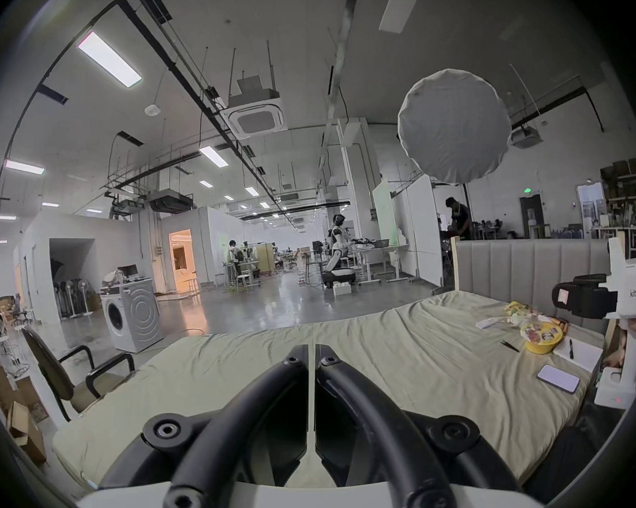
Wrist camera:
Operator: closest to cam between pixel 143,310 and pixel 280,299?
(a) pixel 280,299 (b) pixel 143,310
Robot: b
Operator: Work out how far pixel 377,376 is from the camera's viewpoint.
(a) 59.1 centimeters (b) 42.1 centimeters
Robot: a
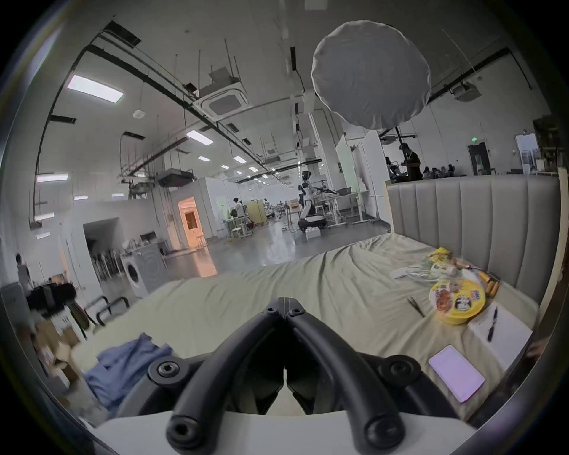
Operator: closest to cam between pixel 360,286 and pixel 340,332?
(a) pixel 340,332 (b) pixel 360,286
Robot: a
Operator: Work out how far pixel 200,193 is from the camera's viewpoint.
(a) 2197.9 centimeters (b) 648.7 centimeters (c) 1194.1 centimeters (d) 4045.6 centimeters
Robot: b
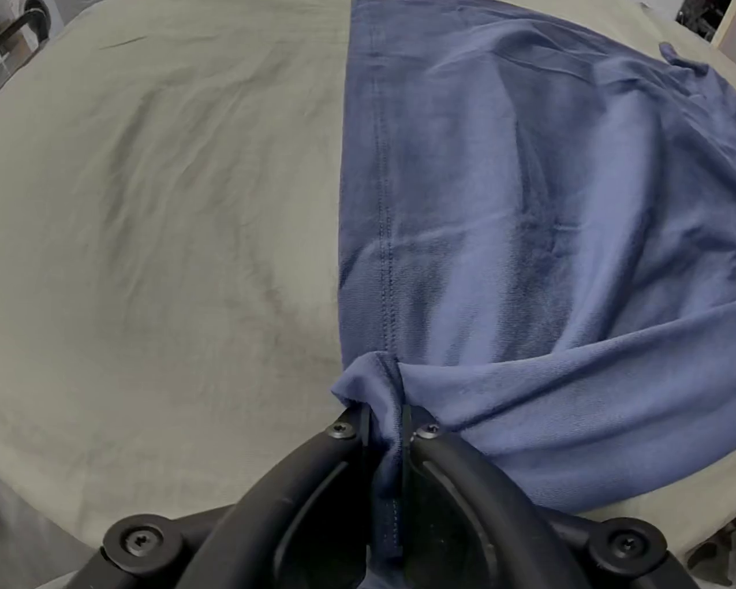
Operator: closest to cam between pixel 586,363 and pixel 150,142?
(a) pixel 150,142 (b) pixel 586,363
Robot: b
Operator: Work out how far pixel 368,334 is from the camera's viewpoint.
(a) 12.8 centimeters (b) 3.4 centimeters (c) 6.6 centimeters (d) 1.7 centimeters
Robot: a
